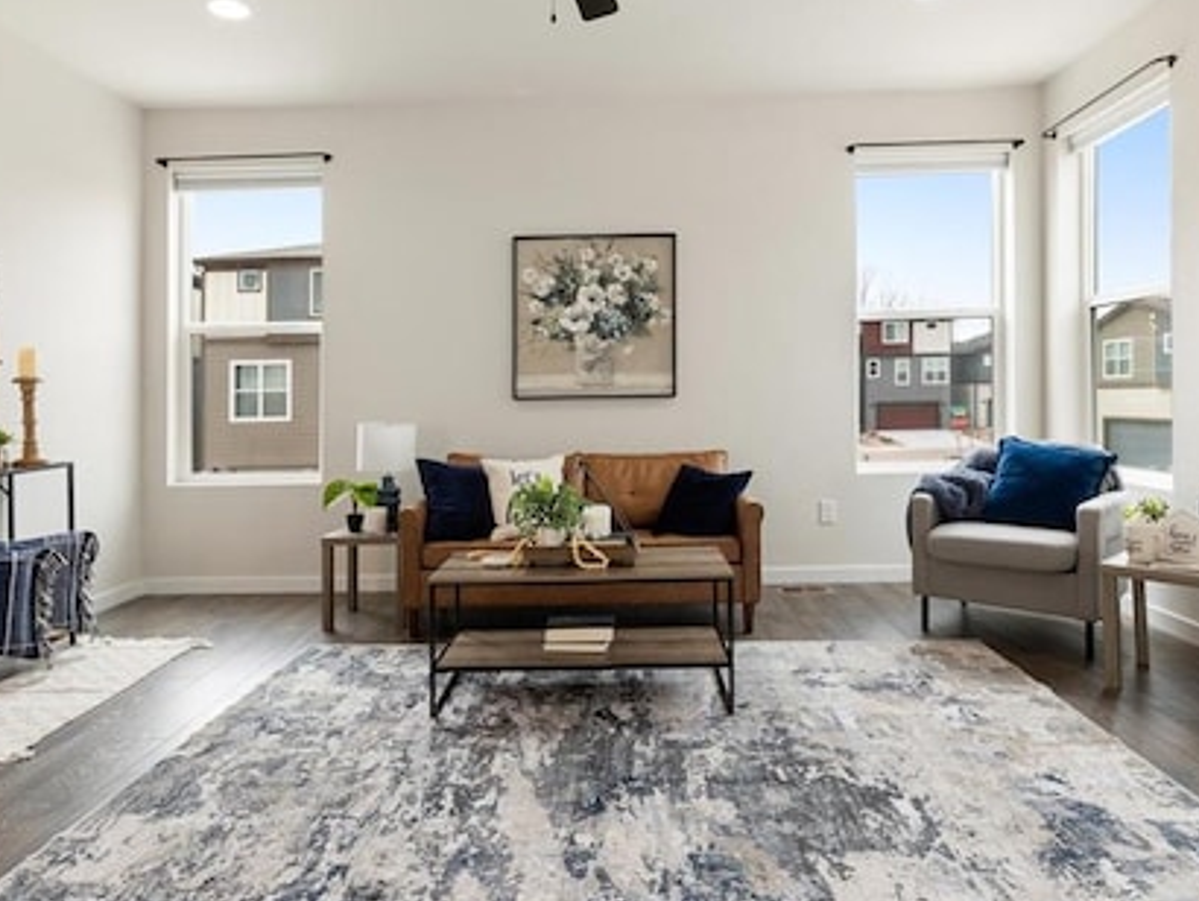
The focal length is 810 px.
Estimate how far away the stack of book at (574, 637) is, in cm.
288.9
